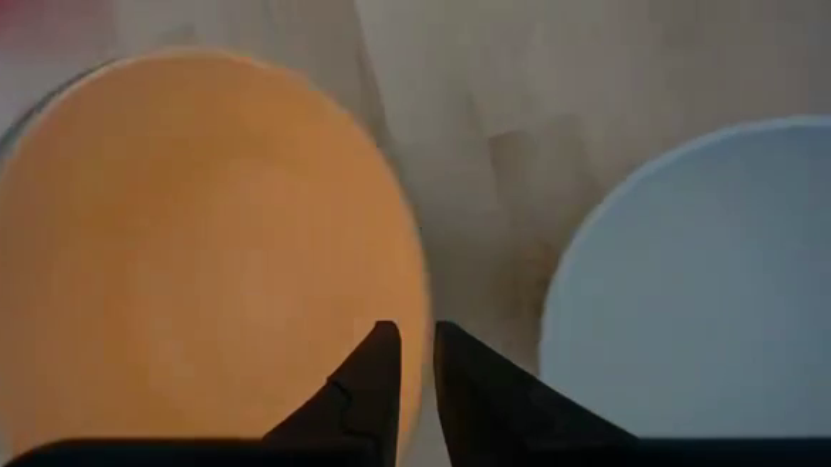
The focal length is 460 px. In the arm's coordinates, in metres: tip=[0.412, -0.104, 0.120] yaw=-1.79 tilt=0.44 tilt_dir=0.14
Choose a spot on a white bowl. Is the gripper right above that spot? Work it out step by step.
White bowl: pixel (695, 284)
Spot straight below the gripper: (442, 314)
Error right in the image ≈ 0.105 m
Error up in the image ≈ 0.013 m
Image right, in the arm's axes = (cos(yaw), sin(yaw)) = (cos(-1.79), sin(-1.79)) = (-0.217, -0.976)
Image up, in the arm's axes = (-sin(yaw), cos(yaw)) = (0.976, -0.217)
Move = error right × image right + error up × image up = 0.105 × (-0.217, -0.976) + 0.013 × (0.976, -0.217) = (-0.010, -0.105) m
Goal = tip + move = (0.412, -0.104) + (-0.010, -0.105) = (0.402, -0.209) m
Length of the move = √((-0.010)² + (-0.105)²) = 0.105 m
Lined up (within 0.02 m)? 0.105 ≥ 0.02, so no
